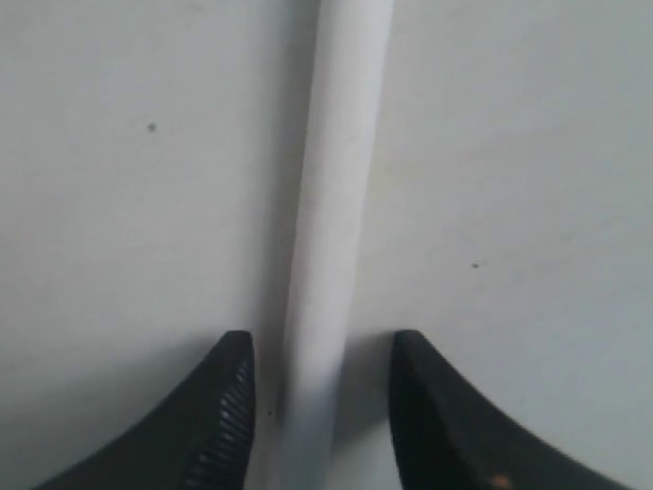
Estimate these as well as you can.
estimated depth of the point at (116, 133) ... 125 millimeters
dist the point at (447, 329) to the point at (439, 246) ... 21 millimeters
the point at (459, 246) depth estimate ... 121 millimeters
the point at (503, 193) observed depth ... 116 millimeters
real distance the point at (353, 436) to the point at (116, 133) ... 95 millimeters
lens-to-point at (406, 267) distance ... 124 millimeters
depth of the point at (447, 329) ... 127 millimeters
